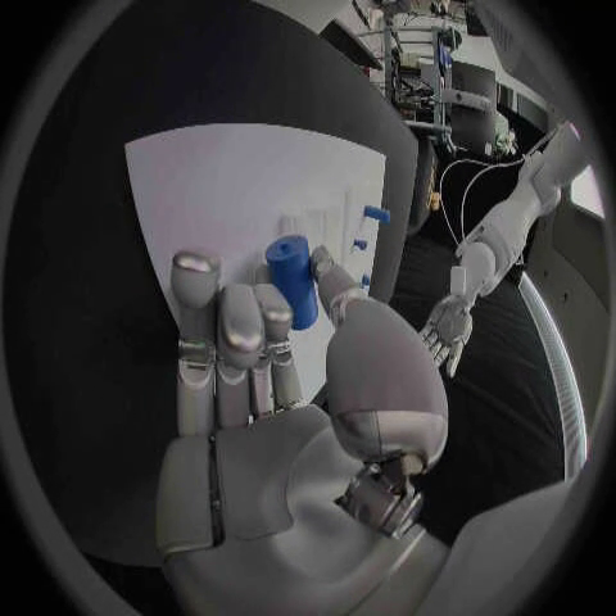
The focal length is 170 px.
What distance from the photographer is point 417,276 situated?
1563 millimetres

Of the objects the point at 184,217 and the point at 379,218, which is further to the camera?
the point at 379,218

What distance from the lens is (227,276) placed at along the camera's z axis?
0.435ft

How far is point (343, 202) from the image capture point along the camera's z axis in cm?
20.9

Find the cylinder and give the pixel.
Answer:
(293, 281)

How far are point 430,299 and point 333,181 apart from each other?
1.59 meters

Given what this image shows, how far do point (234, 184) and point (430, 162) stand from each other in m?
1.62

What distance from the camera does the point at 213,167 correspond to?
0.09 metres

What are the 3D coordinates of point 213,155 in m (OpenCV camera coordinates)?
(-0.061, -0.082, 0.090)

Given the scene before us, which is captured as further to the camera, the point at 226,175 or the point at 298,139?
the point at 298,139

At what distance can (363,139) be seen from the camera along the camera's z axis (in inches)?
8.24

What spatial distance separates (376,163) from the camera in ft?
0.83

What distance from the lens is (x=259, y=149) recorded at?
4.41 inches

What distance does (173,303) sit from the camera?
0.345 feet

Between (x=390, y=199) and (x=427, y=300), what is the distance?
51.97 inches

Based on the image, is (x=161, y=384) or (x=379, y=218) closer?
(x=161, y=384)

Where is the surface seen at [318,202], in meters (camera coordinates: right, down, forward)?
(0.017, -0.094, 0.178)

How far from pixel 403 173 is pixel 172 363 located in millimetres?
602
